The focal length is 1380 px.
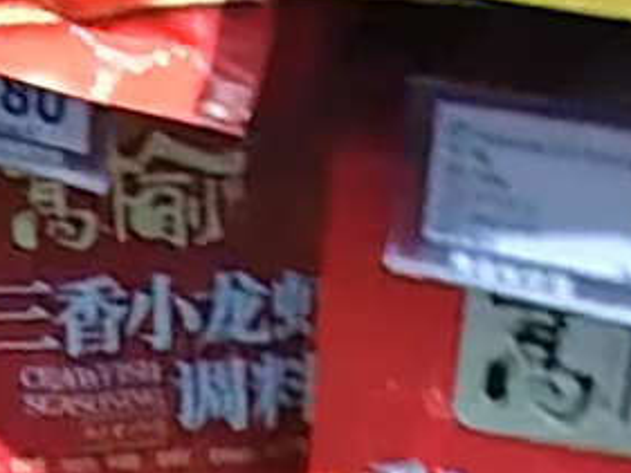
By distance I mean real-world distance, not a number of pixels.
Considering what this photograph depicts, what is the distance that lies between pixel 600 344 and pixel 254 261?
128 millimetres

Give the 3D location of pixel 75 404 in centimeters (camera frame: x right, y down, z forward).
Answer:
(-8.4, 5.9, 47.7)

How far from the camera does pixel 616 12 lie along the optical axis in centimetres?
25.8

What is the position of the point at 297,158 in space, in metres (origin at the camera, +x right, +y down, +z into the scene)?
(-0.006, -0.024, 0.434)

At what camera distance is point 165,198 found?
1.485ft

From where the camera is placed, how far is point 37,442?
0.481 meters

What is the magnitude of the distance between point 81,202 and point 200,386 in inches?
3.15

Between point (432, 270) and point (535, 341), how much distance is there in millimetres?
73

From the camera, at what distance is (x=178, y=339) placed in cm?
47.4

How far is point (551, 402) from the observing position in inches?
15.19

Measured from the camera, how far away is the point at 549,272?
310 millimetres

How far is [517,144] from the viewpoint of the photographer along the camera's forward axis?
30.3 cm

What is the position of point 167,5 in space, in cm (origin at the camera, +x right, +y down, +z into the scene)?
(-3.4, -5.3, 31.8)

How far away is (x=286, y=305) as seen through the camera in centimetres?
47.0

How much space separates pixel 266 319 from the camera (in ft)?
1.562
